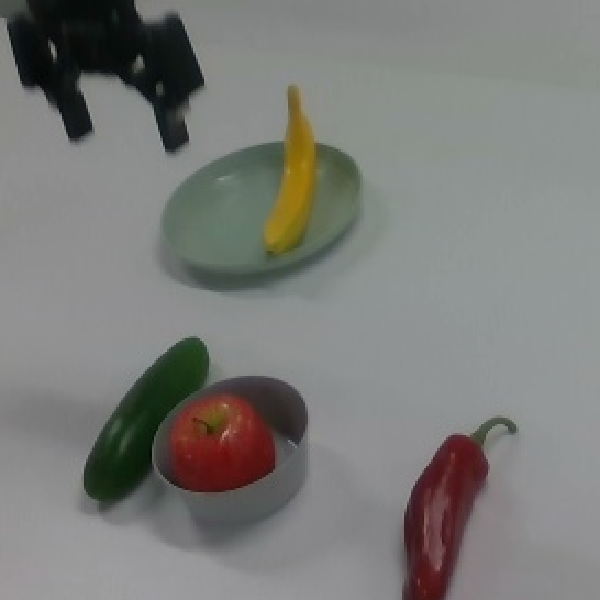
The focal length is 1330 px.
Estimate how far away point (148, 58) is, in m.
0.955
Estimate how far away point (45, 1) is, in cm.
90.2
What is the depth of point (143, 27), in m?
0.918
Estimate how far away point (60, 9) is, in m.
0.901
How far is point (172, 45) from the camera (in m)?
0.919
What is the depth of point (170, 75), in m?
0.918
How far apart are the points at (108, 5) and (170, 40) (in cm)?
4.8
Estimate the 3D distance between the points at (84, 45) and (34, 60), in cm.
6.1
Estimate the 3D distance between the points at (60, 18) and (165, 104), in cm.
9.3
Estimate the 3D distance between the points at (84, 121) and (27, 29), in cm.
8.5
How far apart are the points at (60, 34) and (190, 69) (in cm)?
10.0
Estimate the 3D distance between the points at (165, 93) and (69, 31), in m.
0.083
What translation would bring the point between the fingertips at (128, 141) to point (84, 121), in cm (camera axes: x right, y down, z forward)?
-3.7, -1.5, 1.9
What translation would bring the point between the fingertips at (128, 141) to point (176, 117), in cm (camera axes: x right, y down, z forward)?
4.3, -1.7, -4.3
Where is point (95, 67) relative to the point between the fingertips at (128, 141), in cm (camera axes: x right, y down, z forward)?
-1.5, -5.3, -4.2
